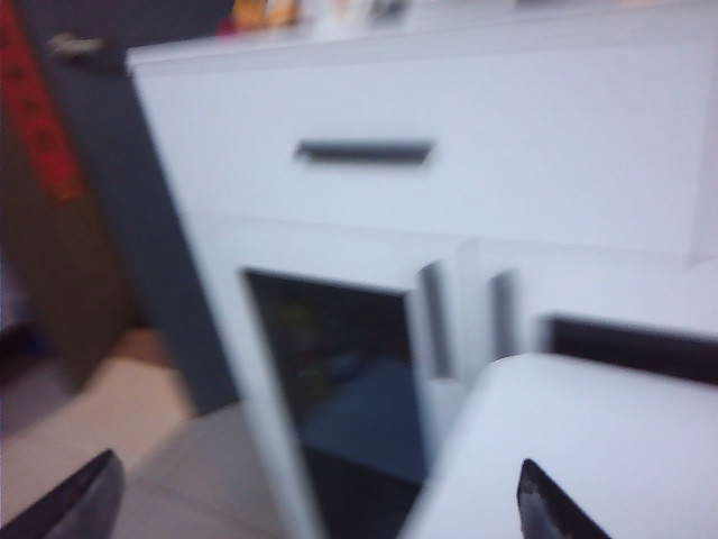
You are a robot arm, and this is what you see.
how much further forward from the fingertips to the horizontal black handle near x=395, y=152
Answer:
40.8 centimeters
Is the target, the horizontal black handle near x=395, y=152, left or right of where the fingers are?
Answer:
right
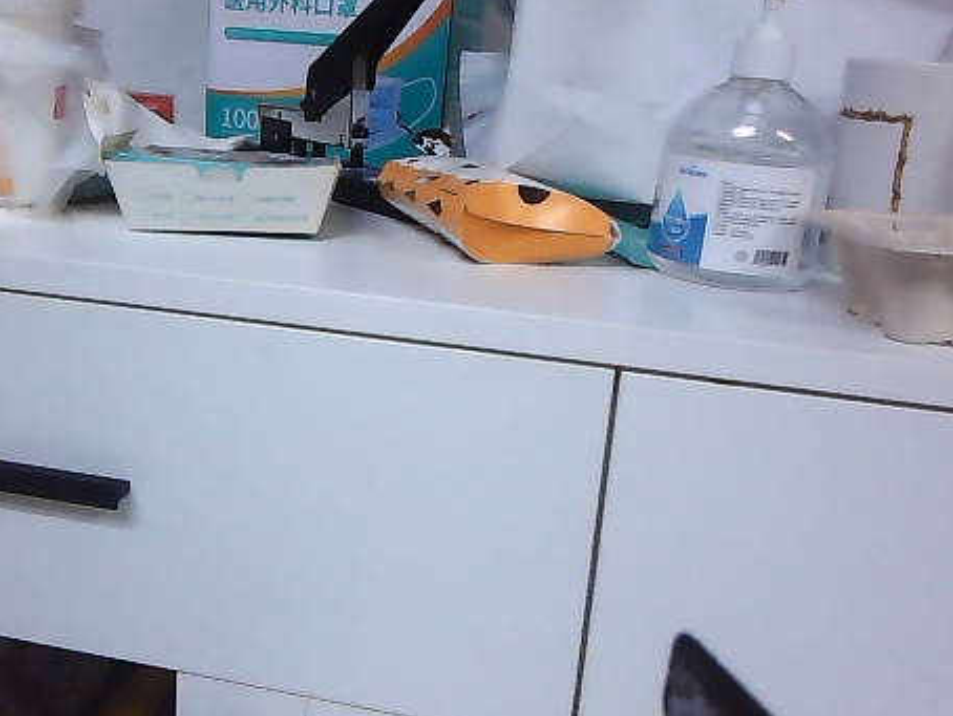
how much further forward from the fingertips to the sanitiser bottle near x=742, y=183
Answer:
37.0 centimeters
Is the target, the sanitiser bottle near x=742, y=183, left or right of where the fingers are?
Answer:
right
